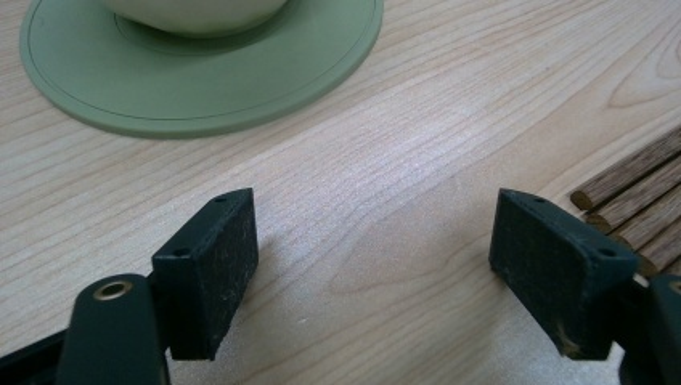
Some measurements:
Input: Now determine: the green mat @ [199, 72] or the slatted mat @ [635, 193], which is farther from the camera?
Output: The farther one is the green mat.
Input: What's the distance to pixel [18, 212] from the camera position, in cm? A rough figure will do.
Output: It's roughly 11 cm from the lens.
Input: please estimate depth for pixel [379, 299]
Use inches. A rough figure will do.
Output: Pixel [379, 299] sits about 4 in away.
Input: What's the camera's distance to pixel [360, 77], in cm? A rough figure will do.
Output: Approximately 14 cm.
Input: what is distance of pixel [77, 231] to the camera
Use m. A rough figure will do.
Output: The depth is 0.11 m.
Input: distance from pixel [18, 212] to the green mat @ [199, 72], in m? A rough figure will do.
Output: Around 0.08 m, point to point.
